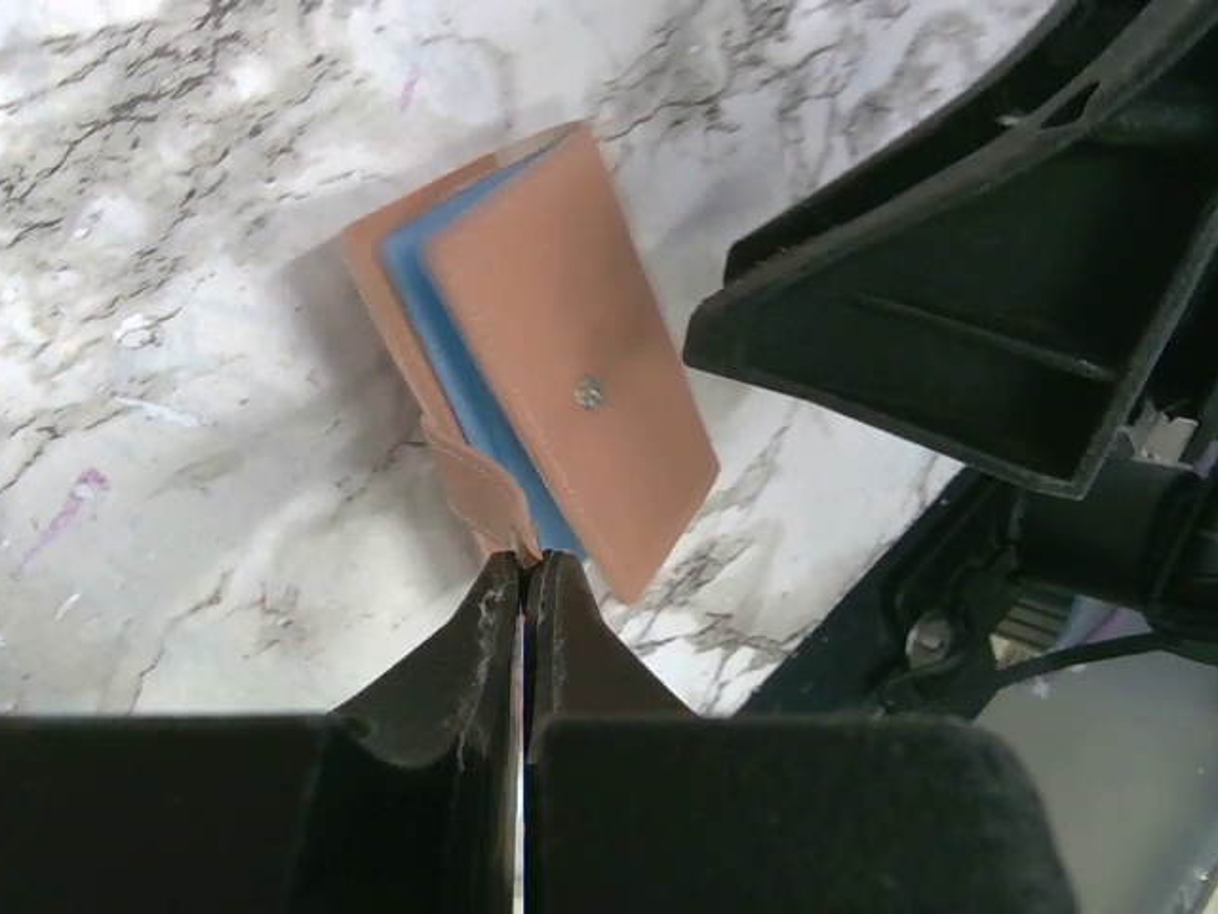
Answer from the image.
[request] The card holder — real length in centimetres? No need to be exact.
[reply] approx. 11 centimetres
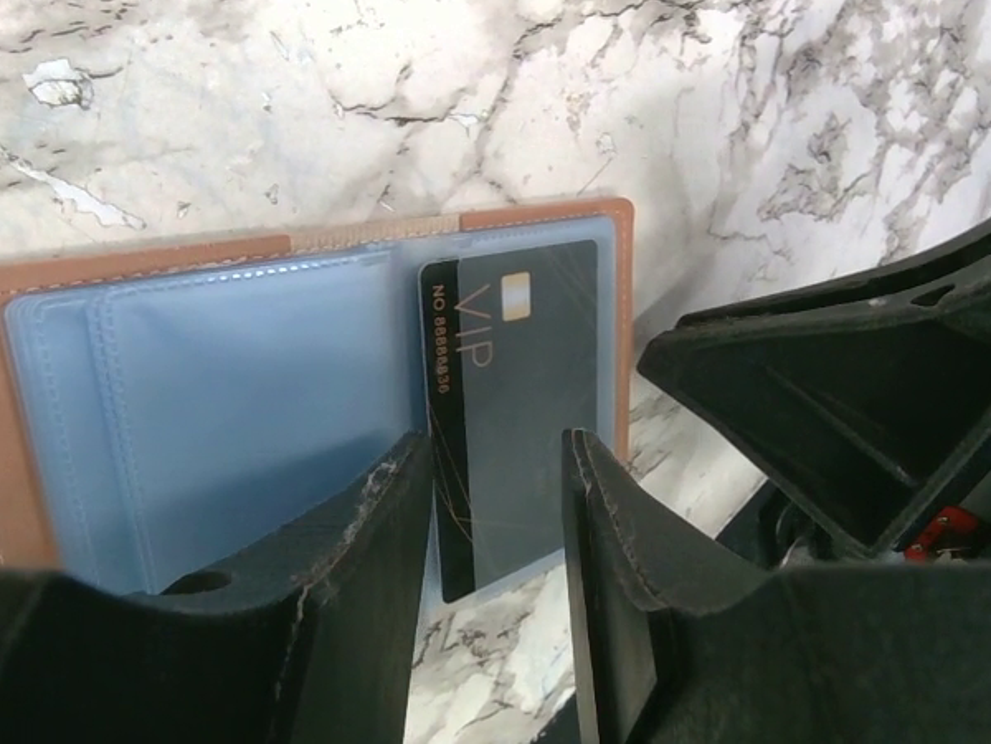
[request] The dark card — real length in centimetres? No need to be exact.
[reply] approx. 8 centimetres
